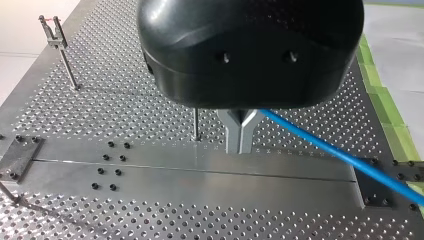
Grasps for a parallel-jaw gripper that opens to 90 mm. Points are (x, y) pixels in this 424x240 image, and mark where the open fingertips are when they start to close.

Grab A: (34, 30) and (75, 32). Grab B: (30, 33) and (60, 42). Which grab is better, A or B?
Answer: A

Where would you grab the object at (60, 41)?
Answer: [[40, 35], [68, 30]]

